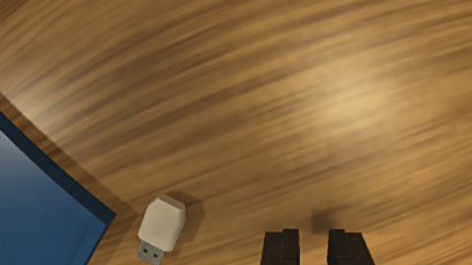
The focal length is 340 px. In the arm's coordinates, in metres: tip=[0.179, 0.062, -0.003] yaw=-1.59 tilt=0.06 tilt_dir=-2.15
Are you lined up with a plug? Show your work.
Plug: pixel (161, 228)
Spot straight below the gripper: (308, 224)
Error right in the image: about -0.064 m
Error up in the image: about 0.002 m
Image right, in the arm's axes = (cos(yaw), sin(yaw)) = (cos(-1.59), sin(-1.59)) = (-0.019, -1.000)
Image up, in the arm's axes = (-sin(yaw), cos(yaw)) = (1.000, -0.019)
Move = error right * image right + error up * image up = -0.064 * (-0.019, -1.000) + 0.002 * (1.000, -0.019) = (0.003, 0.064) m
Target = tip + move = (0.179, 0.062) + (0.003, 0.064) = (0.182, 0.126) m
Distance to move = sqrt(0.003^2 + 0.064^2) = 0.064 m
Lined up (within 0.02 m)? 0.064 >= 0.02, so no
